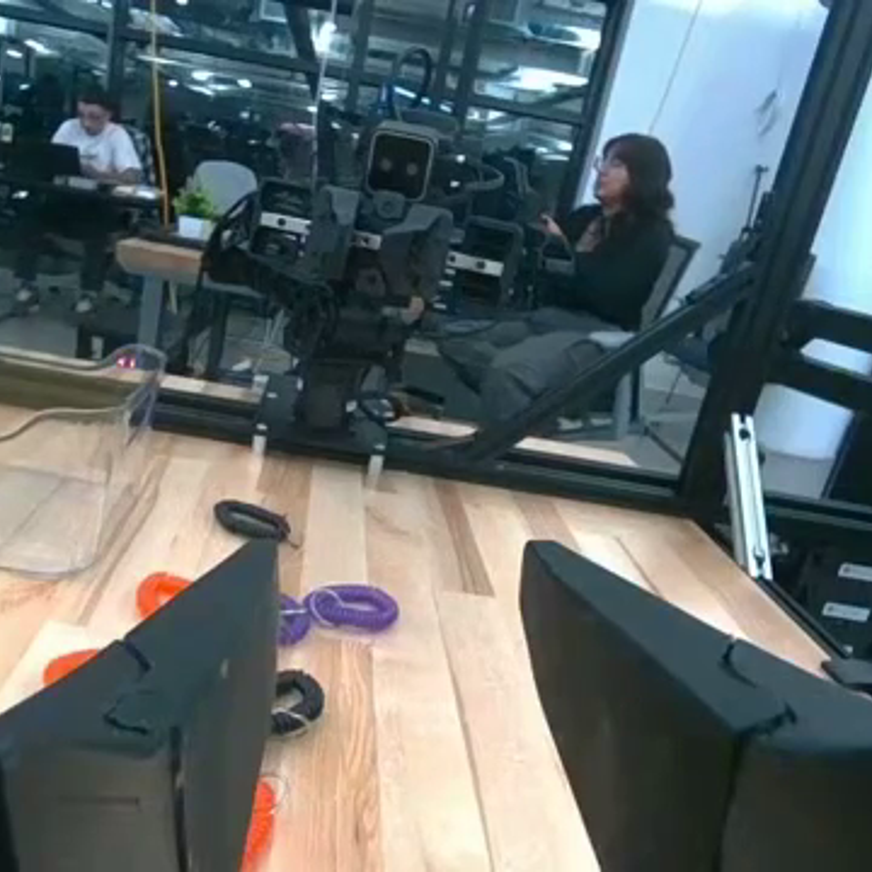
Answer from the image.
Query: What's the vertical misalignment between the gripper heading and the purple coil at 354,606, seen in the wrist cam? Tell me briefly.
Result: Looks like 20.5 cm down.
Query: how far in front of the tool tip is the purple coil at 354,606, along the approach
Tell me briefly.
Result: 32.5 cm from the fingertips.
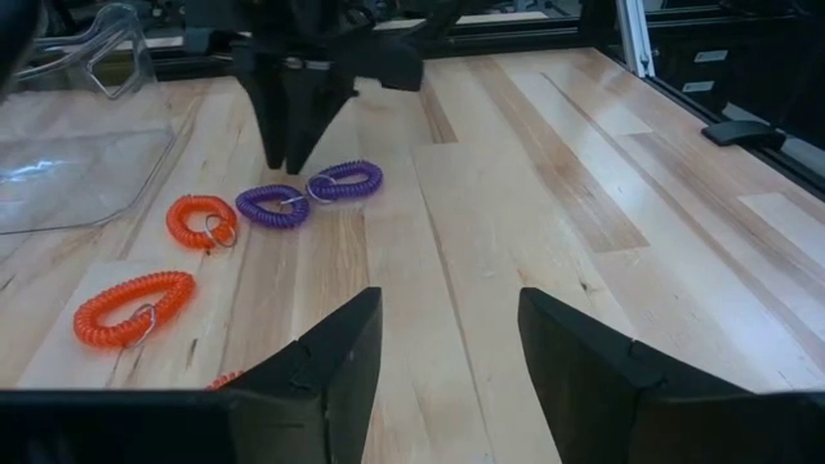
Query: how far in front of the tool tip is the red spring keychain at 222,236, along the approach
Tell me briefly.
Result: 16.2 cm from the fingertips.
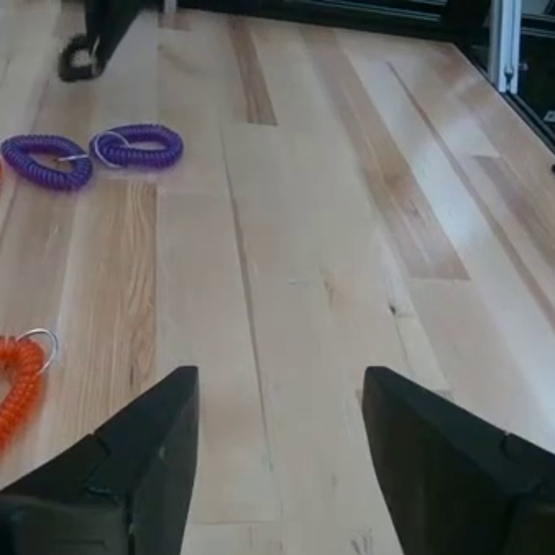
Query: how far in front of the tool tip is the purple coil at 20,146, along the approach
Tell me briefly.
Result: 23.5 cm from the fingertips.
